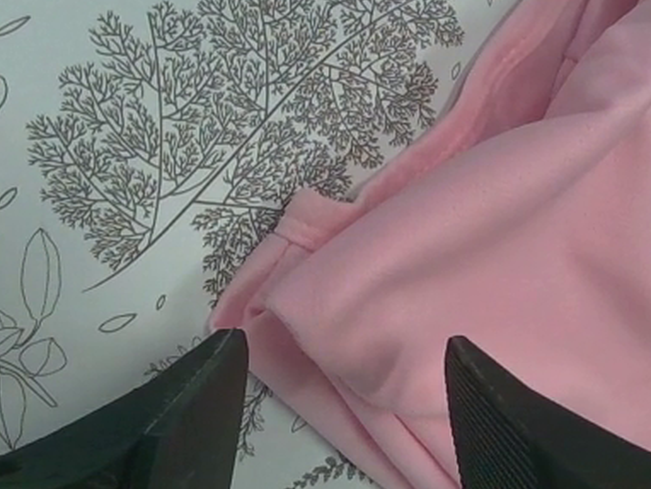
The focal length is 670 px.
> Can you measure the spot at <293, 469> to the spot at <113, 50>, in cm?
11.9 cm
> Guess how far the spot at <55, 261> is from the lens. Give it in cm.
15.3 cm
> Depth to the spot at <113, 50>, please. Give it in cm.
15.6 cm
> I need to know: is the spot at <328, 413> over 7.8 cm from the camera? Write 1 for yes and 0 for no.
1
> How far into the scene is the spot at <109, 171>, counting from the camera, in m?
0.158 m
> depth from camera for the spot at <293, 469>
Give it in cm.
18.7 cm
